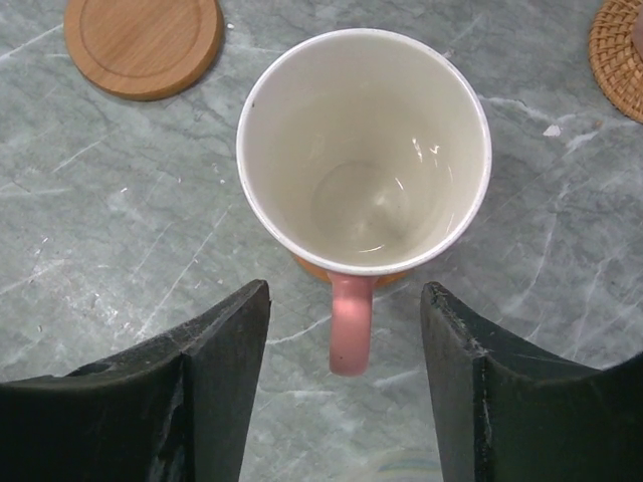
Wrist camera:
please estimate depth for the surface at (594, 202) 23.8 cm
Which is the more distant of the surface at (189, 449) and the surface at (350, 172)? the surface at (350, 172)
What's farther from the viewpoint: the surface at (590, 315) or the surface at (19, 83)? the surface at (19, 83)
